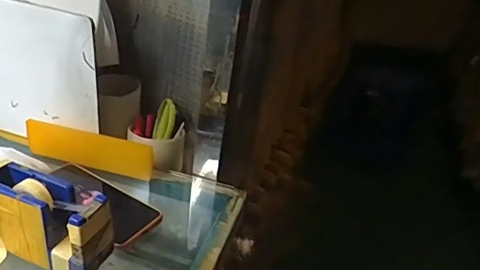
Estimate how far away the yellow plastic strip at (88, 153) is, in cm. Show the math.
Edges: (27, 135), (152, 164)
True size ≈ 17.6 cm
Apparent size = √((152 - 27)² + (164 - 135)²) = 128 px
Focal length ≈ 410 px
Distance from the camera = focal length × true size / apparent size = 410 × 17.6 / 128 = 56.4 cm
